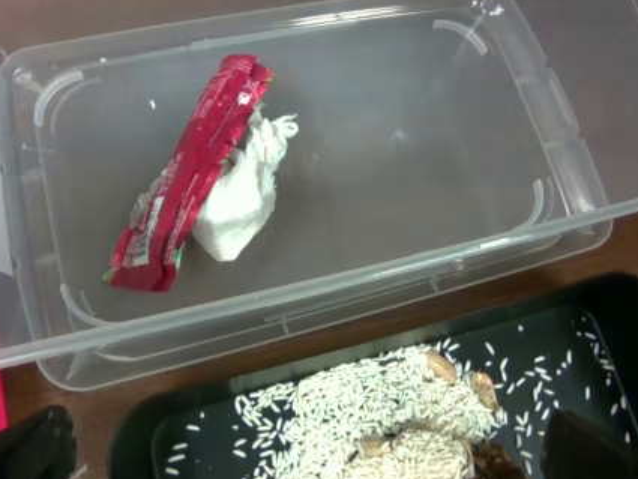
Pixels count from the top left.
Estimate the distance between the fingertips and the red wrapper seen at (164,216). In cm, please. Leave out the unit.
14.1

